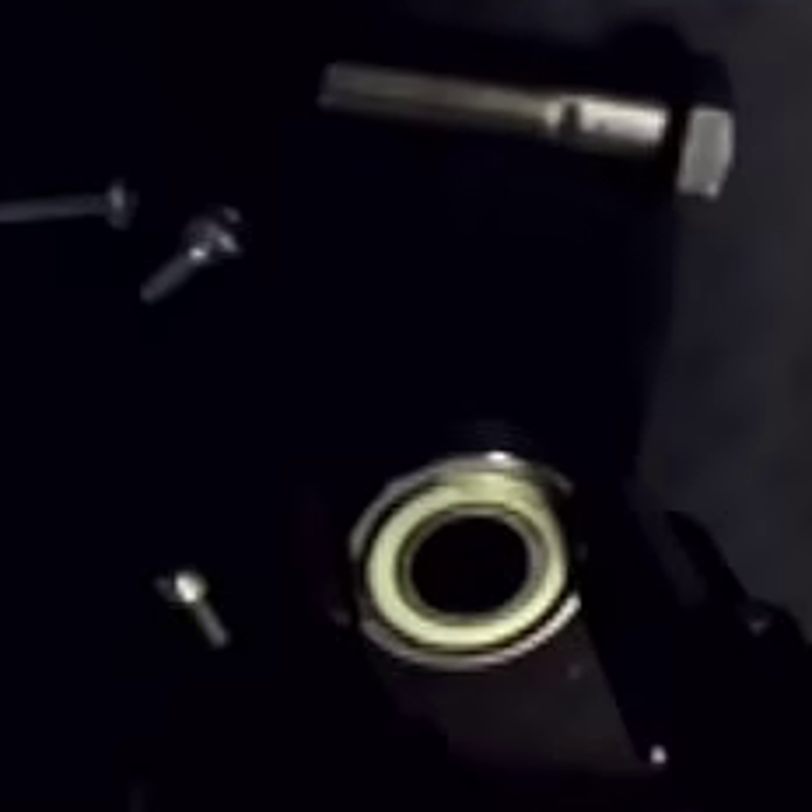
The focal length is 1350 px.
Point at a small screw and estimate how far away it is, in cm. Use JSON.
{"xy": [187, 253], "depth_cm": 15.8}
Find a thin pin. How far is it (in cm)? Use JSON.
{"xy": [5, 218], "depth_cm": 15.8}
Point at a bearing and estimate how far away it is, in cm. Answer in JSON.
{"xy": [470, 565], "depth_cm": 18.1}
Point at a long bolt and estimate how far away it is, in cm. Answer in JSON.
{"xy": [523, 110], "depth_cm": 14.5}
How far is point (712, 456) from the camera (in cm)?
17.9
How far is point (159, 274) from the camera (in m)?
0.161
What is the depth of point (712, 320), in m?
0.169
